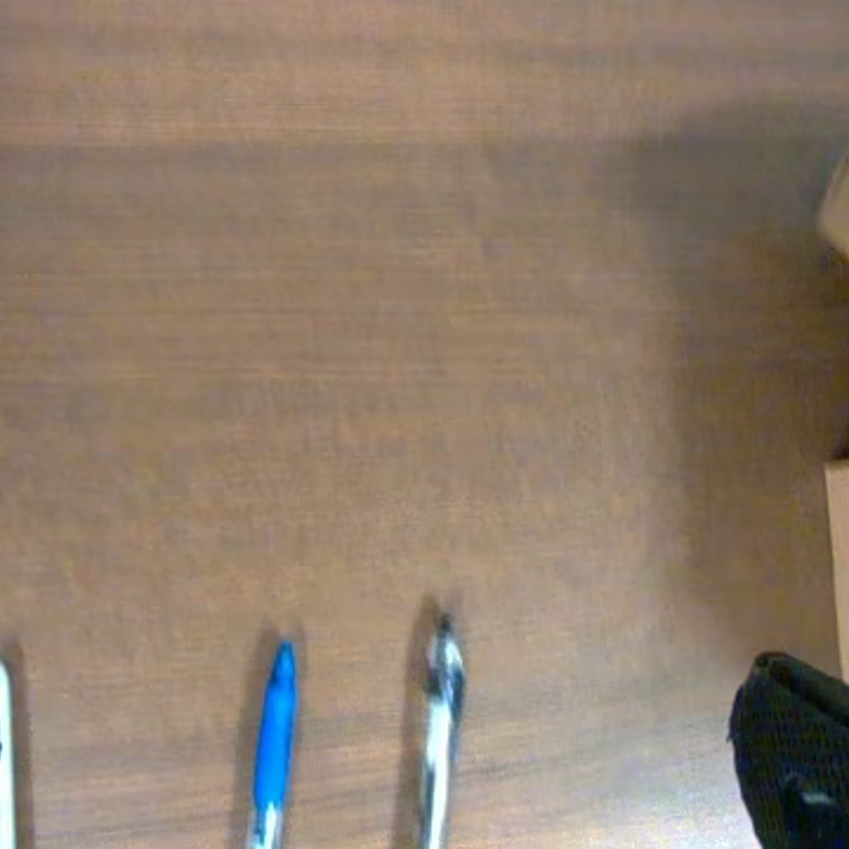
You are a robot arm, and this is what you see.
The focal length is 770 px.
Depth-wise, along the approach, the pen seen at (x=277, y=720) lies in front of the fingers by 130 mm.
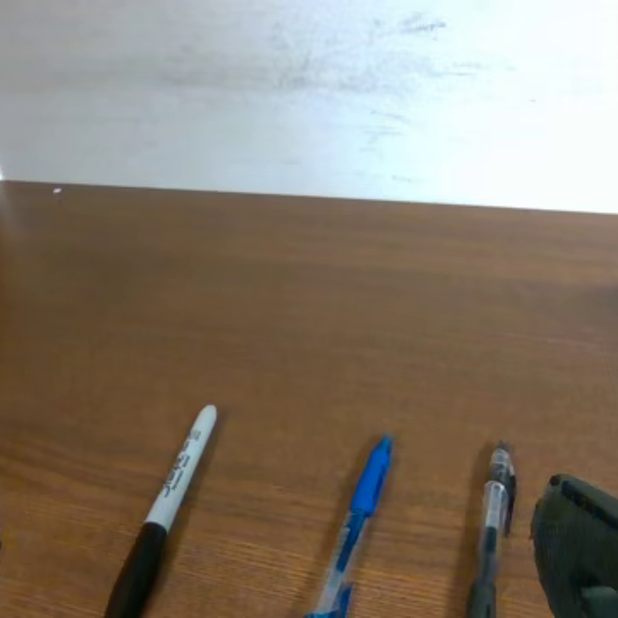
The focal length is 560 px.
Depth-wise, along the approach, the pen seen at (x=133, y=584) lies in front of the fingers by 93 mm.
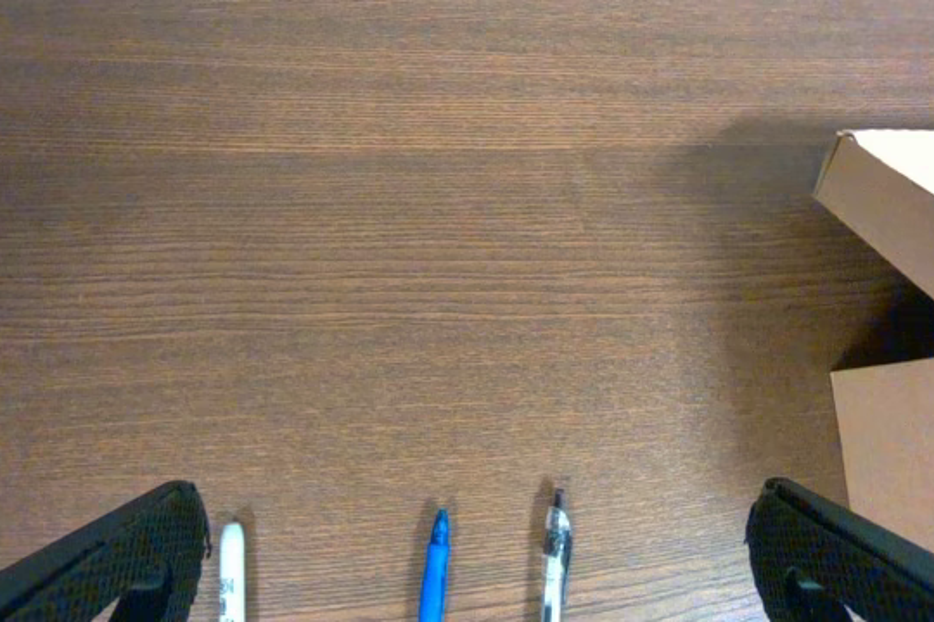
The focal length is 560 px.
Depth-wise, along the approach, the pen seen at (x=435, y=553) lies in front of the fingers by 127 mm.
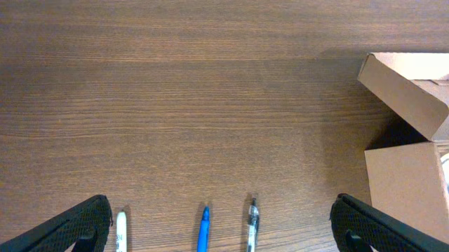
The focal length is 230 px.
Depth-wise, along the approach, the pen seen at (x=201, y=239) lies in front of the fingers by 117 mm.
